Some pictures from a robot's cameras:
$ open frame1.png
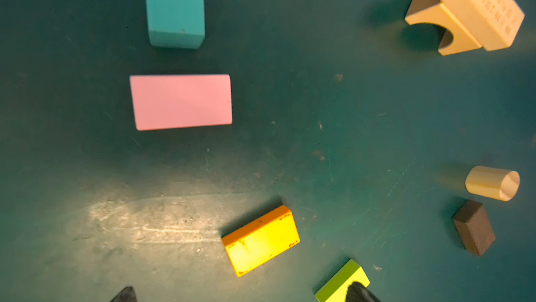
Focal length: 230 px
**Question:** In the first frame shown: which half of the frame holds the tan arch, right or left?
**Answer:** right

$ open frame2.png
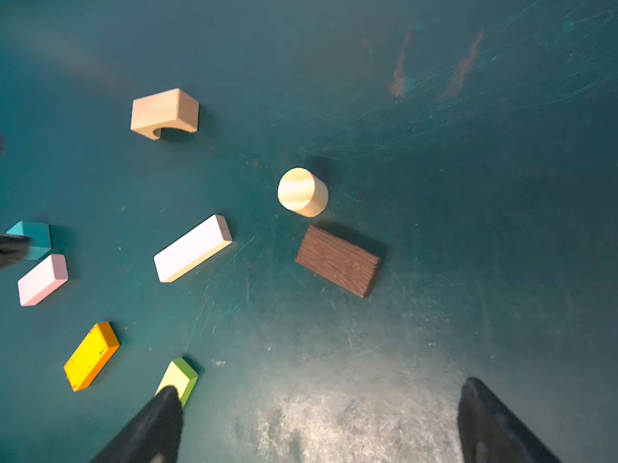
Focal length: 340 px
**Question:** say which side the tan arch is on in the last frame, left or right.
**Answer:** left

